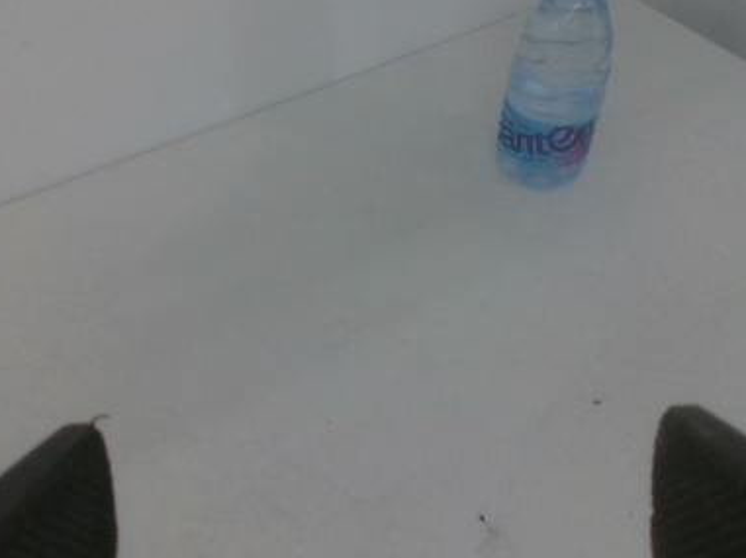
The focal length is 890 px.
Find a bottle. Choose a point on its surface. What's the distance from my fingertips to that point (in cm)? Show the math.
Where the fingertips would meet: at (384, 483), depth: about 11.9 cm
Bottle: at (555, 75), depth: about 55.5 cm
Ahead = object depth - fingertip depth = 55.5 - 11.9 = 43.6 cm
Right of the fingertips: about 12.1 cm
Down from the fingertips: about -14.2 cm
Straight-line distance = sqrt(ahead^2 + right^2 + down^2) = sqrt(43.6^2 + 12.1^2 + (-14.2)^2) = 47.4 cm
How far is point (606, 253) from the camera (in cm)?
58.5
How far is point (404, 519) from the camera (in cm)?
45.0
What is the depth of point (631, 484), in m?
0.464
